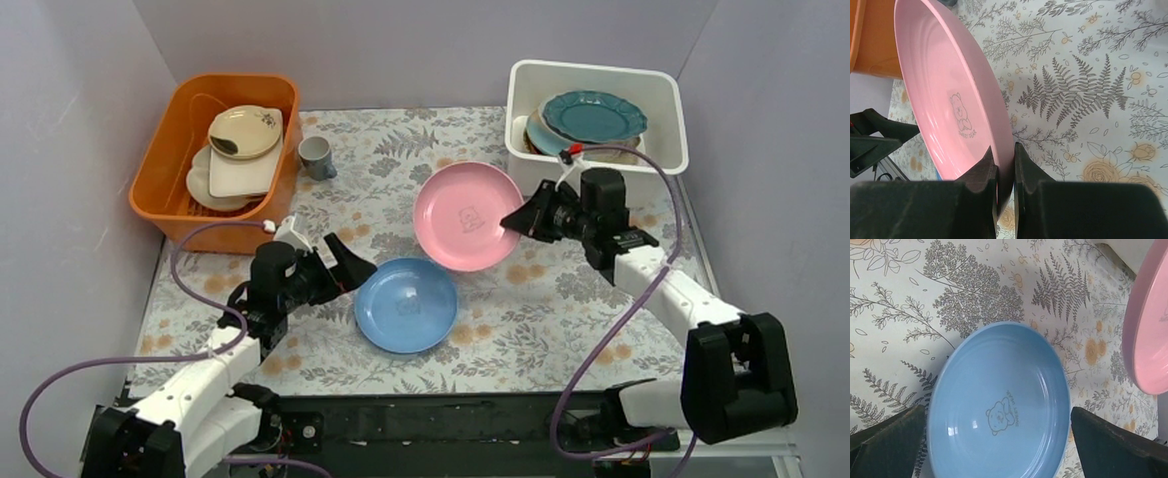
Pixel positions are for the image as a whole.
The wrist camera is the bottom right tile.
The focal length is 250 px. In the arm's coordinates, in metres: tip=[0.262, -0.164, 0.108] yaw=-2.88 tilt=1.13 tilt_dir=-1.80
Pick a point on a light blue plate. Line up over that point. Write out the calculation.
Light blue plate: at (999, 424)
Going straight down, the gripper lands at: (936, 407)
Gap right in the image ≈ 0.085 m
Gap up in the image ≈ -0.023 m
Image right, in the arm's axes = (cos(yaw), sin(yaw)) = (cos(-2.88), sin(-2.88)) = (-0.966, -0.259)
Image up, in the arm's axes = (-sin(yaw), cos(yaw)) = (0.259, -0.966)
Move = gap right × image right + gap up × image up = 0.085 × (-0.966, -0.259) + (-0.023) × (0.259, -0.966) = (-0.088, 0.000) m
Goal = tip + move = (0.262, -0.164) + (-0.088, 0.000) = (0.174, -0.164) m
Distance to move = √((-0.088)² + 0.000²) = 0.088 m
Lined up to begin with (within 0.02 m)? 0.088 ≥ 0.02, so no
